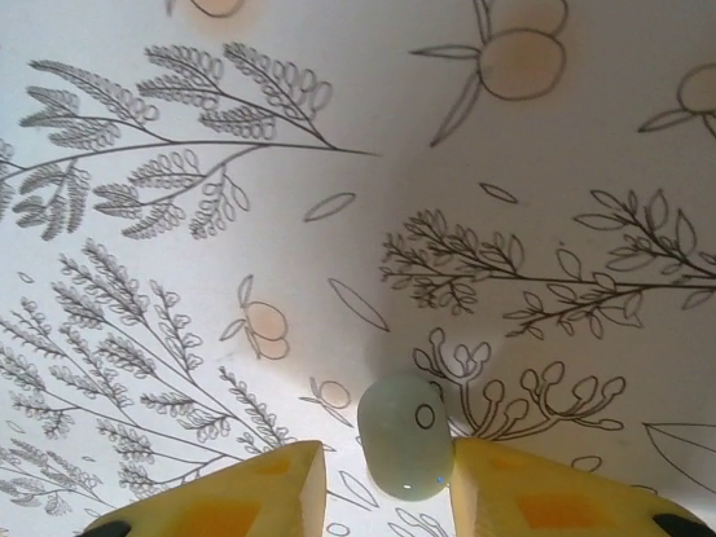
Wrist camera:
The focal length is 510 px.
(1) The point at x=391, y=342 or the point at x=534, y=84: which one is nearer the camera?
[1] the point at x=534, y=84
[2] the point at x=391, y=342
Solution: [1] the point at x=534, y=84
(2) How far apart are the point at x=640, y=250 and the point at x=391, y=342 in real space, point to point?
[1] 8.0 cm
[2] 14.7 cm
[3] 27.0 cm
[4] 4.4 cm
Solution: [4] 4.4 cm
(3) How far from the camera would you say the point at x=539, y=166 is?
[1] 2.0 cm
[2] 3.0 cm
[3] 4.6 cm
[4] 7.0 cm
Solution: [4] 7.0 cm
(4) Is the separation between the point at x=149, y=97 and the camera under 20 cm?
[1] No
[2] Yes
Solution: [2] Yes
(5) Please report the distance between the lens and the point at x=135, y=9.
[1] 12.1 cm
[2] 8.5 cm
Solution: [2] 8.5 cm
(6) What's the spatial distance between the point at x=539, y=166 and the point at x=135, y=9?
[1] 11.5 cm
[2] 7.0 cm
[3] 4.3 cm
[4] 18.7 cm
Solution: [2] 7.0 cm
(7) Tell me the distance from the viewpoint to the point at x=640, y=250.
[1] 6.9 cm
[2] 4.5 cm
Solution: [1] 6.9 cm
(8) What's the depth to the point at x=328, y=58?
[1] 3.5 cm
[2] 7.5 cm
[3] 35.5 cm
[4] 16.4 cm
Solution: [2] 7.5 cm
